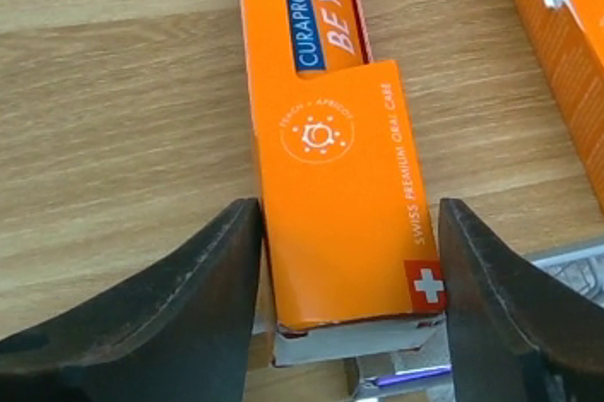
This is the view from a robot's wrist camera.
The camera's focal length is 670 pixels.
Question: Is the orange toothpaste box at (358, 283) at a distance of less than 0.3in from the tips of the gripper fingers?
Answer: No.

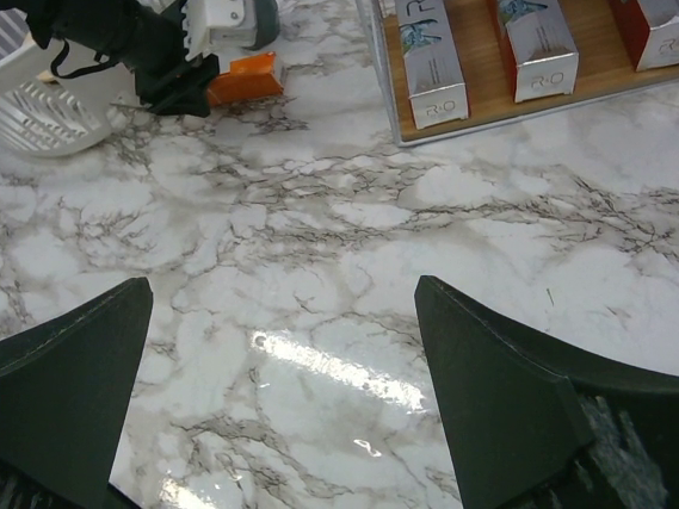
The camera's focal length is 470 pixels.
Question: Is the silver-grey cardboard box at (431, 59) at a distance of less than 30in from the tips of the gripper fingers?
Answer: Yes.

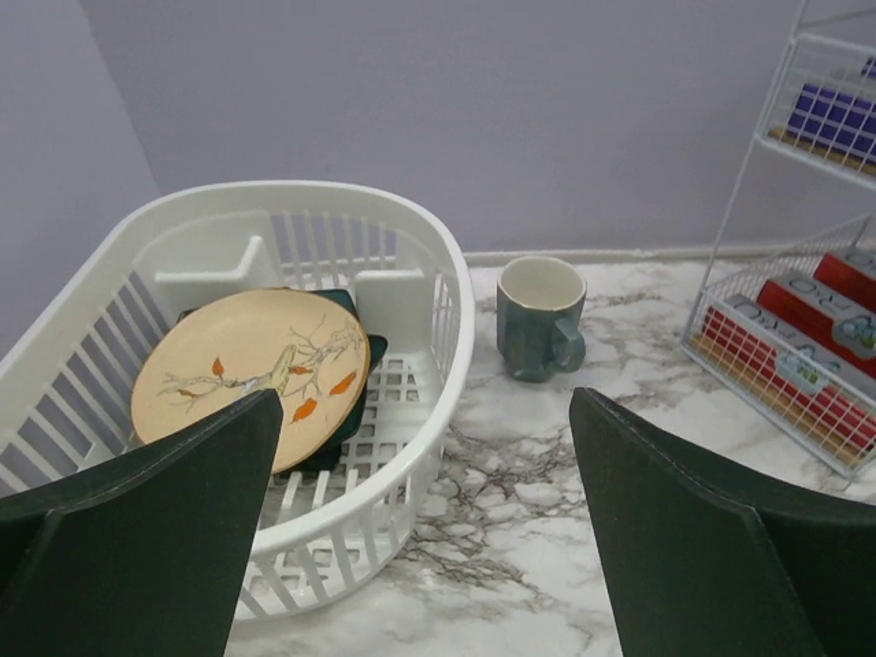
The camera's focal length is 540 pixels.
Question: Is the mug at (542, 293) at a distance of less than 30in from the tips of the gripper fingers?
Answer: Yes.

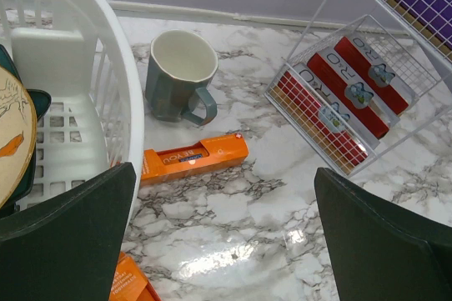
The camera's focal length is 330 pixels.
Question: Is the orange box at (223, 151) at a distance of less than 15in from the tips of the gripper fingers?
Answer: Yes.

